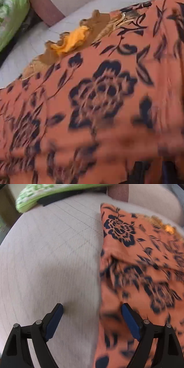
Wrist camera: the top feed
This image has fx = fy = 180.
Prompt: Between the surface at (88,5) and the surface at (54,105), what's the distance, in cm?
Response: ~30.7 cm

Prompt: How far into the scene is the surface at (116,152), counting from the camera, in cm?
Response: ~13.5 cm

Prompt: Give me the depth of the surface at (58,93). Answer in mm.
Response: ~235 mm

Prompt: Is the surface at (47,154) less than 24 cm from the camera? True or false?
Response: true

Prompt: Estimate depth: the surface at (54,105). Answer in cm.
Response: ~22.7 cm

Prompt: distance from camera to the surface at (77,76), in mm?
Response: ~224 mm

